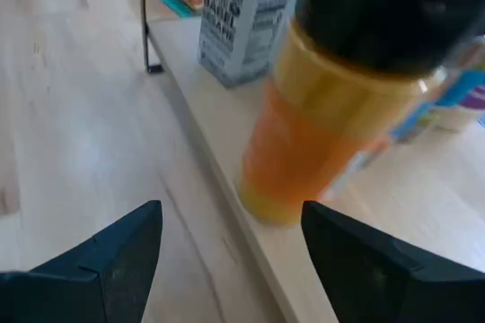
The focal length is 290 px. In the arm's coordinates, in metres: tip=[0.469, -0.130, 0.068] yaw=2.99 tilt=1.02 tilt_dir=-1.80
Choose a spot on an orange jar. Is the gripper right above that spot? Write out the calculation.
Orange jar: pixel (319, 126)
Spot straight below the gripper: (208, 274)
Gap right in the image ≈ 0.021 m
Gap up in the image ≈ 0.012 m
Image right, in the arm's axes = (cos(yaw), sin(yaw)) = (cos(2.99), sin(2.99)) = (-0.989, 0.151)
Image up, in the arm's axes = (-sin(yaw), cos(yaw)) = (-0.151, -0.989)
Move = gap right * image right + gap up * image up = 0.021 * (-0.989, 0.151) + 0.012 * (-0.151, -0.989) = (-0.023, -0.009) m
Goal = tip + move = (0.469, -0.130) + (-0.023, -0.009) = (0.446, -0.139) m
Distance to move = sqrt((-0.023)^2 + (-0.009)^2) = 0.025 m
Lined up (within 0.02 m)? 0.025 >= 0.02, so no
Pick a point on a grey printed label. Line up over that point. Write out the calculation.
Grey printed label: pixel (231, 35)
Spot straight below the gripper: (208, 274)
Gap right in the image ≈ 0.003 m
Gap up in the image ≈ 0.110 m
Image right, in the arm's axes = (cos(yaw), sin(yaw)) = (cos(2.99), sin(2.99)) = (-0.989, 0.151)
Image up, in the arm's axes = (-sin(yaw), cos(yaw)) = (-0.151, -0.989)
Move = gap right * image right + gap up * image up = 0.003 * (-0.989, 0.151) + 0.110 * (-0.151, -0.989) = (-0.020, -0.108) m
Goal = tip + move = (0.469, -0.130) + (-0.020, -0.108) = (0.449, -0.238) m
Distance to move = sqrt((-0.020)^2 + (-0.108)^2) = 0.110 m
Lined up before moving (within 0.02 m)? 0.110 >= 0.02, so no
